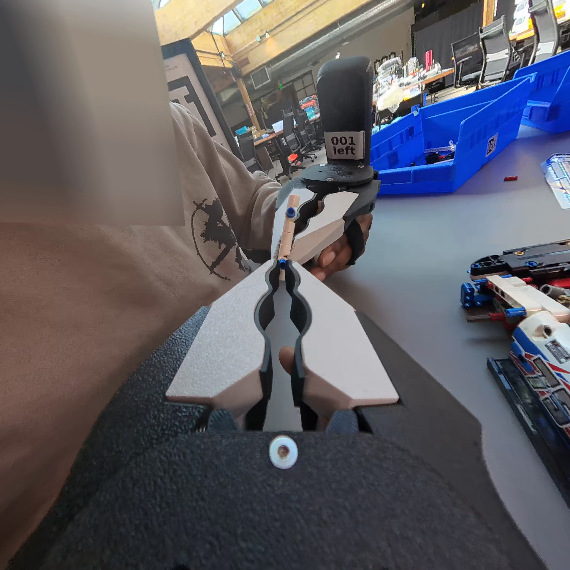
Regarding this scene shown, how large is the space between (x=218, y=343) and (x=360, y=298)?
0.221m

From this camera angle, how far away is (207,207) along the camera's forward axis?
0.329m

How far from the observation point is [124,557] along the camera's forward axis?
37mm

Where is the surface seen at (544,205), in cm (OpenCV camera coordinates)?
(31.2, -9.5, 28.7)

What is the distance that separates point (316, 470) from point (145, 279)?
0.760 feet

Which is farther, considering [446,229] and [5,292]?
[446,229]

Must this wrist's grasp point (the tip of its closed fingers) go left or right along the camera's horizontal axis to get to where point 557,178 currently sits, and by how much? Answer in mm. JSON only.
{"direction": "right", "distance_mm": 362}

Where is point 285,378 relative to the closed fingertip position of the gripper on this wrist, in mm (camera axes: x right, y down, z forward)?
(1, 100, 68)

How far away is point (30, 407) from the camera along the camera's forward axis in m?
0.156

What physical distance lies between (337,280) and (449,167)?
0.261 metres

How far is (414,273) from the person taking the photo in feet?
0.891

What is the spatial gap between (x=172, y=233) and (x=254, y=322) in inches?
9.11

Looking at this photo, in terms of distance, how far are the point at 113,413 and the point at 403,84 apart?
3.626 meters

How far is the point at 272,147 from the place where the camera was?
4870 millimetres

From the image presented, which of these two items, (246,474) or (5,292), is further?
(5,292)

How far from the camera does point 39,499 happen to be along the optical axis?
0.583 ft

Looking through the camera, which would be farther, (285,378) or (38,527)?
(285,378)

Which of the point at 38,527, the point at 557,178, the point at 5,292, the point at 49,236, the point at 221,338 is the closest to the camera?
the point at 38,527

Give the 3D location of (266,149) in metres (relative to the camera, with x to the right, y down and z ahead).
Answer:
(-0.351, -2.561, 4.529)

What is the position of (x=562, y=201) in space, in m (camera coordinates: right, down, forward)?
(0.327, -0.099, 0.282)

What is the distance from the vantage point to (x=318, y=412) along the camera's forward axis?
0.243ft

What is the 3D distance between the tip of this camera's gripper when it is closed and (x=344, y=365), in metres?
0.091

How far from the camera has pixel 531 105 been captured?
460mm

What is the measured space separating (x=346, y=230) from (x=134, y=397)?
0.192 meters

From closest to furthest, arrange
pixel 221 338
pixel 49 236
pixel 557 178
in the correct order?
1. pixel 221 338
2. pixel 49 236
3. pixel 557 178

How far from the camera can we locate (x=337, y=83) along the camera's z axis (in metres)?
0.194

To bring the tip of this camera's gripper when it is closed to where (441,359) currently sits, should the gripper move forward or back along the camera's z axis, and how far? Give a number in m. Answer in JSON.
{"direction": "forward", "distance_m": 0.031}
